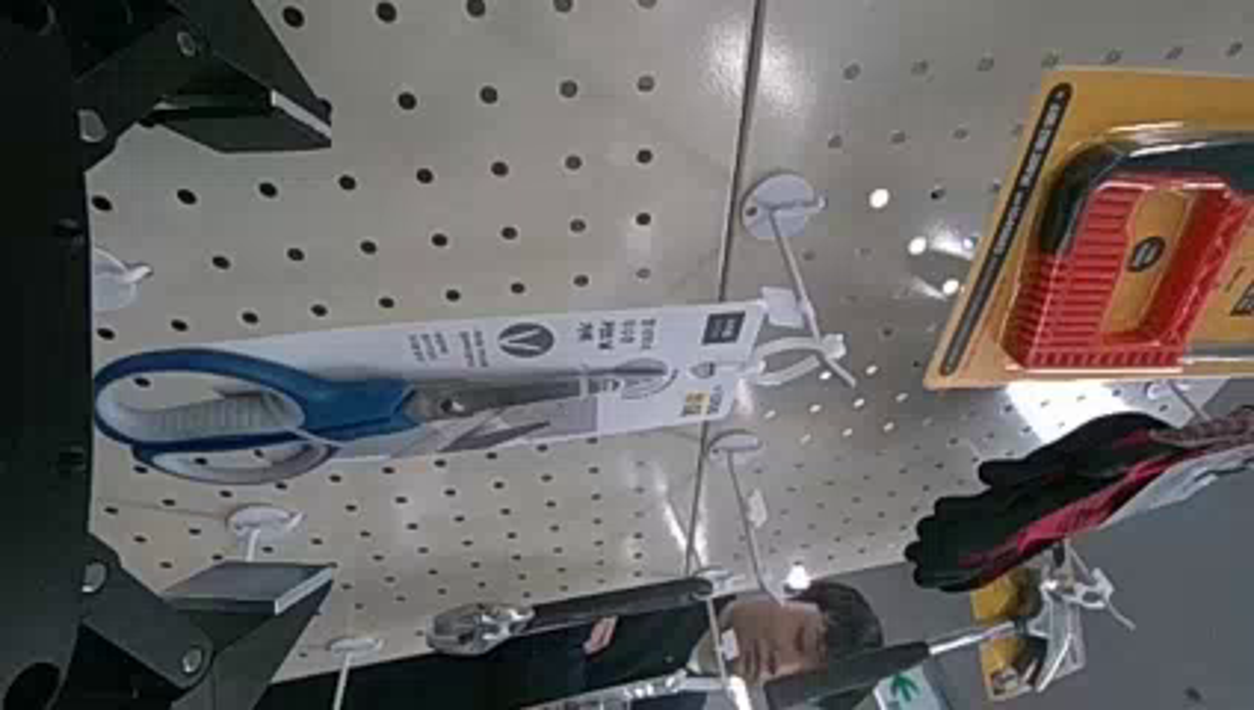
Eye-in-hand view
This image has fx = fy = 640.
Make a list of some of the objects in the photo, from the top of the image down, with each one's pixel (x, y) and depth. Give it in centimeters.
white pegboard hook: [779, 208]; 28.4 cm
red black tool: [1083, 241]; 21.6 cm
white pegboard hook: [116, 282]; 25.1 cm
white pegboard hook: [1157, 389]; 44.8 cm
blue handled scissors: [312, 415]; 19.7 cm
white pegboard hook: [740, 445]; 40.5 cm
black red glove: [1083, 477]; 34.5 cm
white pegboard hook: [255, 525]; 36.6 cm
black handled metal tool: [471, 628]; 32.0 cm
white pegboard hook: [350, 649]; 48.9 cm

